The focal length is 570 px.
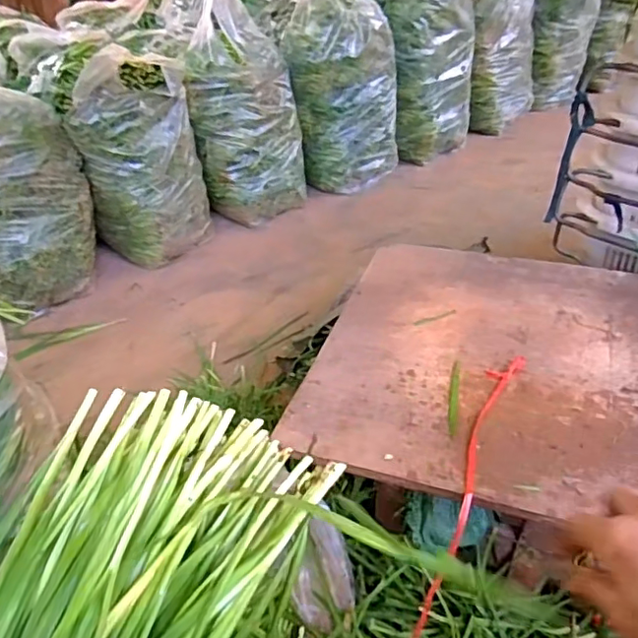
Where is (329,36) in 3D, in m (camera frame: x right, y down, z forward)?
(0.027, -0.751, 1.528)

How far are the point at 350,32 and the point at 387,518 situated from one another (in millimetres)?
1318

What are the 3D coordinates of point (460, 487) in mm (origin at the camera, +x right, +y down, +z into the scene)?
(127, 152, 507)

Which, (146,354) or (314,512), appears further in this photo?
(146,354)

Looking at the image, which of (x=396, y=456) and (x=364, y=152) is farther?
(x=364, y=152)

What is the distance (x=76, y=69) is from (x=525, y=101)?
1516 millimetres

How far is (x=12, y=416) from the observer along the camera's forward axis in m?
0.57

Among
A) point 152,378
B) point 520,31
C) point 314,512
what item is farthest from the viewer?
point 520,31

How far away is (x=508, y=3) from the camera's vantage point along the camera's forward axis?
1825 mm

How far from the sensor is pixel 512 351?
648 mm

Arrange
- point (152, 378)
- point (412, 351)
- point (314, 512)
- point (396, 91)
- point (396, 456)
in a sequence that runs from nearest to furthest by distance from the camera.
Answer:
point (314, 512)
point (396, 456)
point (412, 351)
point (152, 378)
point (396, 91)

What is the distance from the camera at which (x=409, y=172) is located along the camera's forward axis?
1854 mm

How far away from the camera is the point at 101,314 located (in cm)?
137.4

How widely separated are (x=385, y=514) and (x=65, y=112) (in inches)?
42.64

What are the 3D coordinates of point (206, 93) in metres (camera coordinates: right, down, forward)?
(-0.286, -0.572, 1.445)

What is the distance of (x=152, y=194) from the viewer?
139.7 centimetres

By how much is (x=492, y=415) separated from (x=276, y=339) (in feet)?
2.44

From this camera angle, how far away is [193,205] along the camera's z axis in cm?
150.6

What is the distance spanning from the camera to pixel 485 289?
0.76 metres

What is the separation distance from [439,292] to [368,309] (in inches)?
4.10

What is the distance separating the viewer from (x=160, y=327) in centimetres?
131.5

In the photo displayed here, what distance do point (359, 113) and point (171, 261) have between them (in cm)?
69.6

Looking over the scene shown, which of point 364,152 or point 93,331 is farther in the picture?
point 364,152
